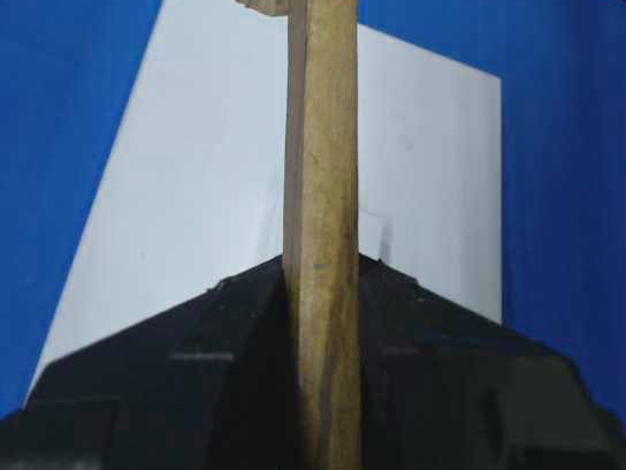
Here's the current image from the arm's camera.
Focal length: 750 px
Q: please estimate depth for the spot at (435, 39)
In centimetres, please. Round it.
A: 52 cm
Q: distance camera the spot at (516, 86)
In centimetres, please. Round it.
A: 52 cm
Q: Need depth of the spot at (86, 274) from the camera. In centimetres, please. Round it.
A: 35 cm
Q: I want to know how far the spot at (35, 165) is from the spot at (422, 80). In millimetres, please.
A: 253 mm
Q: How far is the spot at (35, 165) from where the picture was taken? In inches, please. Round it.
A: 15 in
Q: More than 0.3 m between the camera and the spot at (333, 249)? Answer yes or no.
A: no
